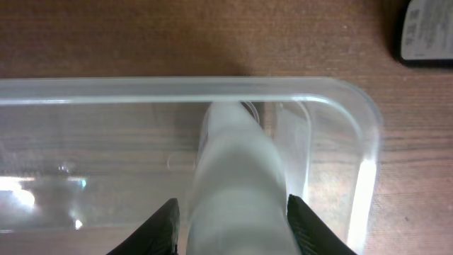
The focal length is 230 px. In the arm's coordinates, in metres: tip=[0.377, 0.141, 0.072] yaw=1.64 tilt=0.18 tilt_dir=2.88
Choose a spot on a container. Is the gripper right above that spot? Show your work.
Container: pixel (101, 139)
Where the gripper would land: (218, 145)
Error right in the image ~ -0.085 m
Error up in the image ~ 0.006 m
Image right, in the arm's axes = (cos(yaw), sin(yaw)) = (cos(1.64), sin(1.64)) = (-0.069, 0.998)
Image up, in the arm's axes = (-sin(yaw), cos(yaw)) = (-0.998, -0.069)
Move = error right * image right + error up * image up = -0.085 * (-0.069, 0.998) + 0.006 * (-0.998, -0.069) = (0.000, -0.085) m
Target = tip + move = (0.377, 0.141) + (0.000, -0.085) = (0.377, 0.056) m
Distance to move = sqrt(0.000**2 + (-0.085)**2) = 0.085 m
Lined up (within 0.02 m)? 0.085 >= 0.02, so no
